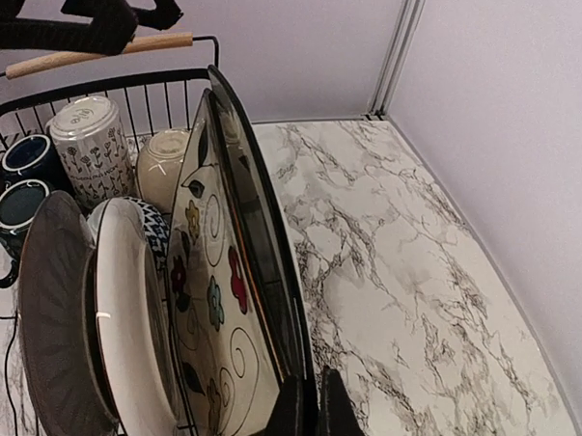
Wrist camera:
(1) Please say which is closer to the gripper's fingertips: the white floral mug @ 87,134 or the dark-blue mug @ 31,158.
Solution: The white floral mug.
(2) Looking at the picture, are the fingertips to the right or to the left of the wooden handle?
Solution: Right.
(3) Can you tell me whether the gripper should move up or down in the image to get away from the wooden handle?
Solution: Down.
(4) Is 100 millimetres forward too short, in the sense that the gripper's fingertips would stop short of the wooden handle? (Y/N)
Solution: Y.
